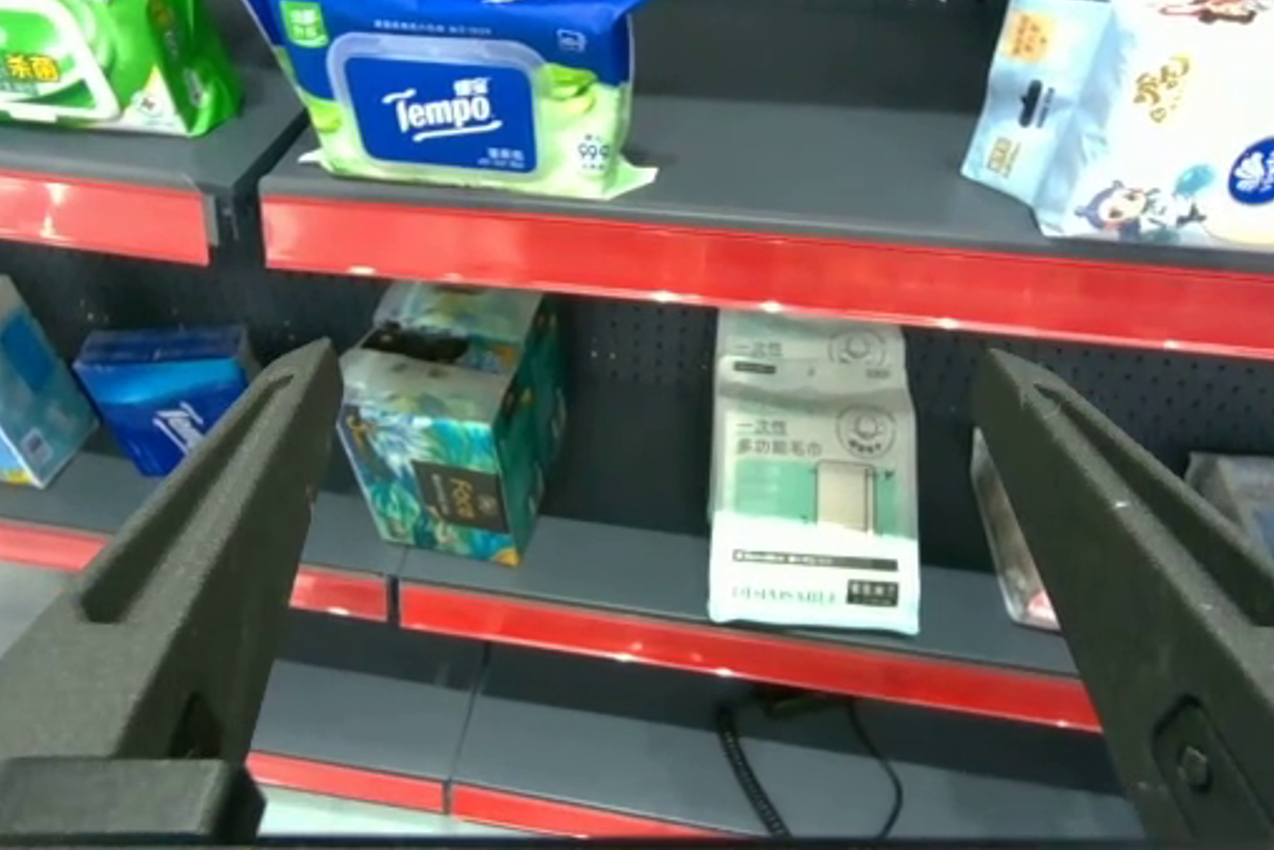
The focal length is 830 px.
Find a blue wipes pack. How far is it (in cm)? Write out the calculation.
Location: (164, 377)
Edges: (107, 418), (242, 328)
Size in the image = √((242 - 107)² + (418 - 328)²) = 162 px
True size ≈ 14.1 cm
Depth = focal length × true size / size in the image = 830 × 14.1 / 162 = 72.2 cm
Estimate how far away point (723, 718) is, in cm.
99.0
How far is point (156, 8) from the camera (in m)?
0.433
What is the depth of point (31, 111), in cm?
46.9
